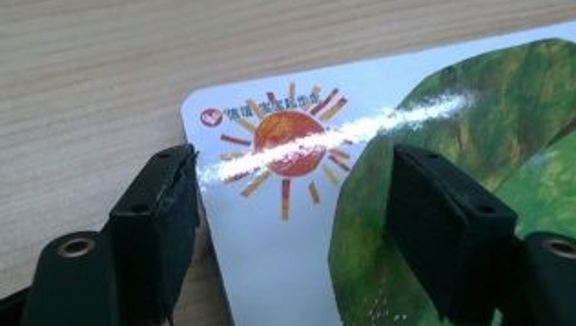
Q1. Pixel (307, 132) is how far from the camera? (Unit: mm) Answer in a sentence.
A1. The depth of pixel (307, 132) is 118 mm.

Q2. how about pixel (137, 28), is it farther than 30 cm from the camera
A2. no

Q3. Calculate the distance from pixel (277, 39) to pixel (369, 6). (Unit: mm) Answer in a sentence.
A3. The straight-line distance between pixel (277, 39) and pixel (369, 6) is 47 mm.

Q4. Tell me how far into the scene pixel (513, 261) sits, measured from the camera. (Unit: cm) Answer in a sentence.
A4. The depth of pixel (513, 261) is 7.1 cm.

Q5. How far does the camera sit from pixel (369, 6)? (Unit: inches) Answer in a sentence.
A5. Pixel (369, 6) has a depth from the camera of 6.9 in.

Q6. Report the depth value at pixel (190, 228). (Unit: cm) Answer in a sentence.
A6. The depth of pixel (190, 228) is 9.0 cm.

